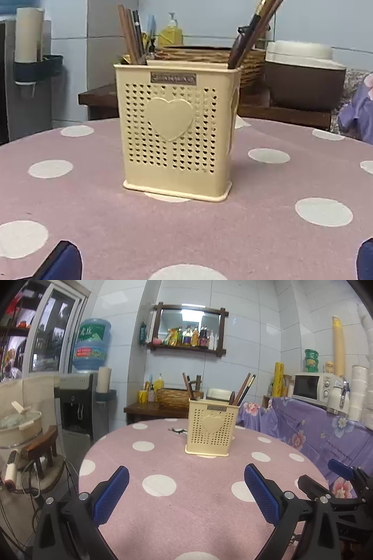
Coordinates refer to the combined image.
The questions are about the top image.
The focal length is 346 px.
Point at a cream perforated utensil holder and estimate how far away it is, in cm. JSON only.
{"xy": [178, 141], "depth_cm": 39.3}
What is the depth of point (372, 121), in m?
0.868
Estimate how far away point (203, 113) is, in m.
0.375
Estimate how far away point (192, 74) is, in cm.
36.3
